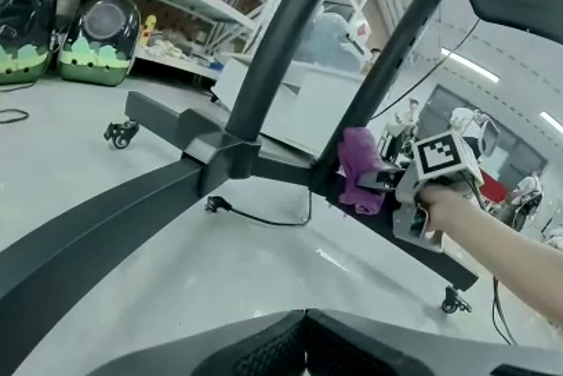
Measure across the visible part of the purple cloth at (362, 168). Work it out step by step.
Physical span ≈ 15.9 cm
Opposite edges: (362, 127), (362, 213)
Span in pixels = 213 − 127 = 86 px
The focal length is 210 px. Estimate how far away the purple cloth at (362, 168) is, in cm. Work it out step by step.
Distance from the camera = focal length × physical span ÷ span in pixels = 210 × 15.9 ÷ 86 = 38.8 cm
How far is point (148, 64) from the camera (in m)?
1.17
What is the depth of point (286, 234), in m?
0.40
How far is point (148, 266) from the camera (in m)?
0.21
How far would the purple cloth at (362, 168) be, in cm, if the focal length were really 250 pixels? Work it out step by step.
Distance from the camera = focal length × physical span ÷ span in pixels = 250 × 15.9 ÷ 86 = 46.2 cm
